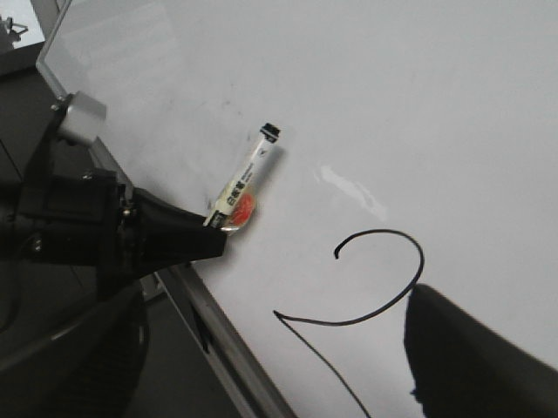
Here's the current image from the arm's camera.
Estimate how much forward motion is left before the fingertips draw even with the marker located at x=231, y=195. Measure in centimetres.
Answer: 21.0 centimetres.
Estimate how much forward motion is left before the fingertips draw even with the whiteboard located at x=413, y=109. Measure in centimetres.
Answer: 19.7 centimetres.
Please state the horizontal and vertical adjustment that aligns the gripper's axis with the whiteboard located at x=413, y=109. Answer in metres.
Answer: Right 0.092 metres / up 0.026 metres.
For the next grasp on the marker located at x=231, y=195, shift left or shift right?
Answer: Left.
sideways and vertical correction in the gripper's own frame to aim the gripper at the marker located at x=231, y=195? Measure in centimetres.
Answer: Left 3.7 centimetres / down 4.1 centimetres.
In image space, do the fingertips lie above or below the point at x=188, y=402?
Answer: Above.
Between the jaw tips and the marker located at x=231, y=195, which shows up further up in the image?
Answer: The marker located at x=231, y=195.
